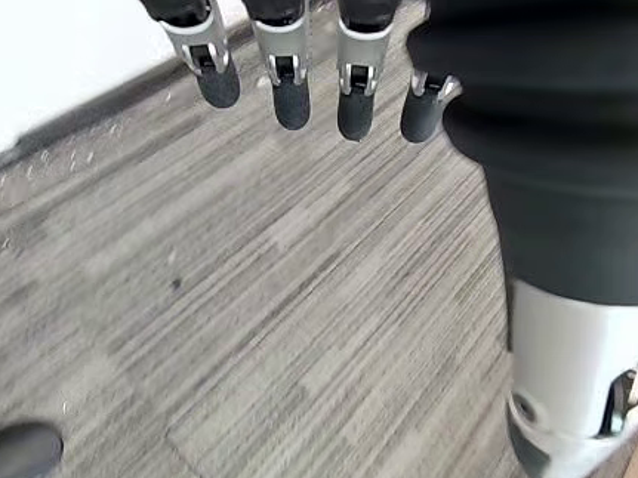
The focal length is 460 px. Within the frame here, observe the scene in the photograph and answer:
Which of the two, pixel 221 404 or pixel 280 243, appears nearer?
pixel 221 404

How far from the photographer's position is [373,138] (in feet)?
2.573

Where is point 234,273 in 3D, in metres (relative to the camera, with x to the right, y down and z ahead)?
(-0.114, 0.047, 0.625)

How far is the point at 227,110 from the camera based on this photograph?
66.1 centimetres

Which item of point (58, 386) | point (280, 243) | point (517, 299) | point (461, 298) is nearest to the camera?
point (517, 299)

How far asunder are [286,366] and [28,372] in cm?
30.4

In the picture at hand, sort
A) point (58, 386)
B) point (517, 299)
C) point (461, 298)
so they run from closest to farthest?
point (517, 299) < point (58, 386) < point (461, 298)

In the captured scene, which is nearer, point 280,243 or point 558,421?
point 558,421

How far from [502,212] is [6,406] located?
572 millimetres

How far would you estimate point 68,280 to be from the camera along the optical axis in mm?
530

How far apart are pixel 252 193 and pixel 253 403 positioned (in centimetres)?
28.8

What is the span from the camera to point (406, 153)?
0.814 metres

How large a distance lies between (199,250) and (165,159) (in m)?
0.127

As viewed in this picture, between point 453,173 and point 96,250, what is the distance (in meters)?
0.620

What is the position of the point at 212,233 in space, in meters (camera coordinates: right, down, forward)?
(-0.142, -0.008, 0.620)

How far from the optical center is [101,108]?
1.894 feet

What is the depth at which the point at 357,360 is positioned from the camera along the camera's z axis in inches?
27.48

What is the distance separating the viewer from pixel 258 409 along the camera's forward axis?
610 millimetres

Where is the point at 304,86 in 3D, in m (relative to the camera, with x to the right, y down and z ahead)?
(-0.006, -0.058, 0.179)

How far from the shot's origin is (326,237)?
0.706 metres

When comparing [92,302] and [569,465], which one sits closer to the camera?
[569,465]

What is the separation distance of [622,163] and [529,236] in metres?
0.015

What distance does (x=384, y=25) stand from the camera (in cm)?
13.5
